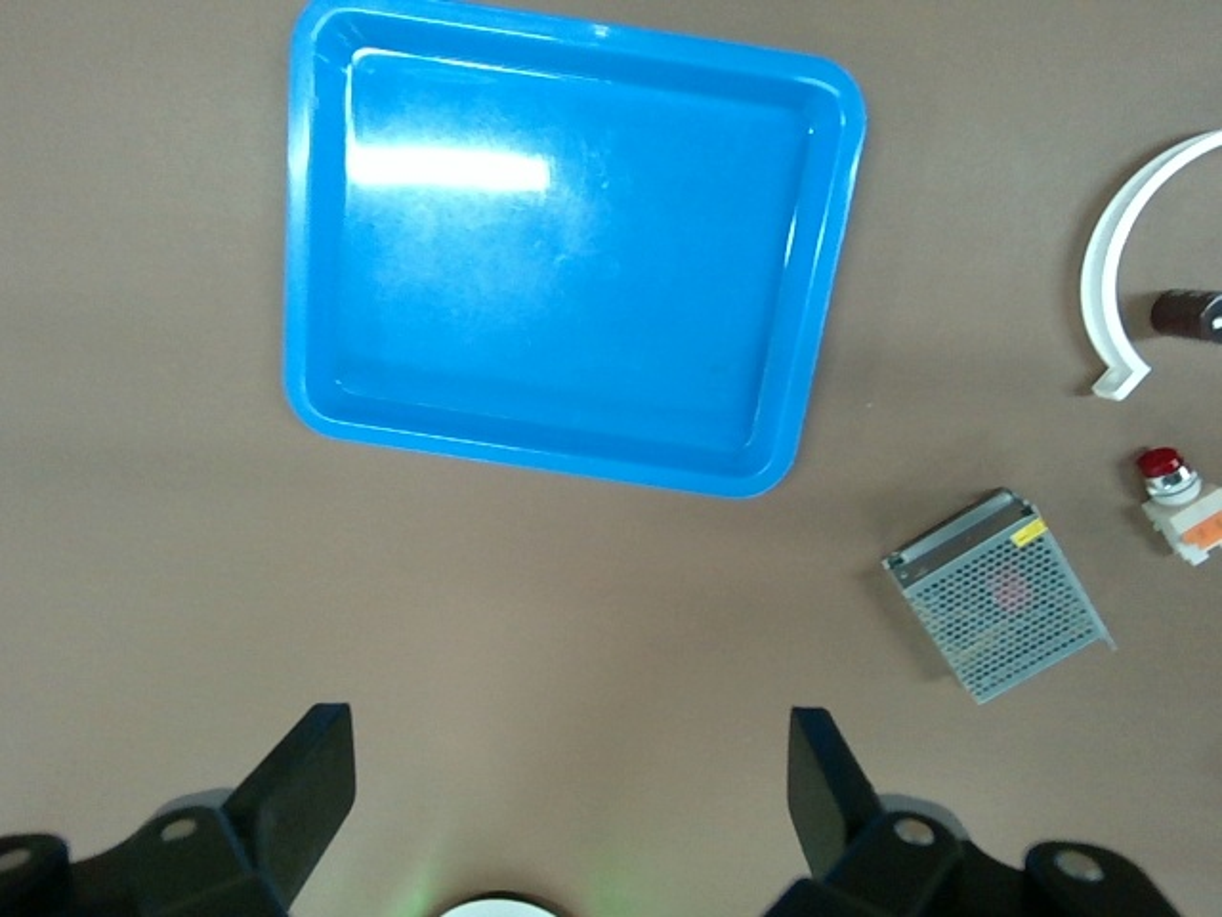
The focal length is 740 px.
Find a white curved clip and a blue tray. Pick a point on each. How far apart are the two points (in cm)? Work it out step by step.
White curved clip: pixel (1100, 266), depth ≈ 45.4 cm
Blue tray: pixel (566, 228), depth ≈ 47.2 cm
Offset across the image ≈ 33.3 cm
Depth offset = 47.2 - 45.4 = 1.8 cm
Total distance = √(offset across the image² + depth offset²) = √(33.3² + 1.8²) = 33.3 cm
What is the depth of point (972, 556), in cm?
48.7
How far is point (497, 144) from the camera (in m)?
0.460
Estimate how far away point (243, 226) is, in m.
0.477
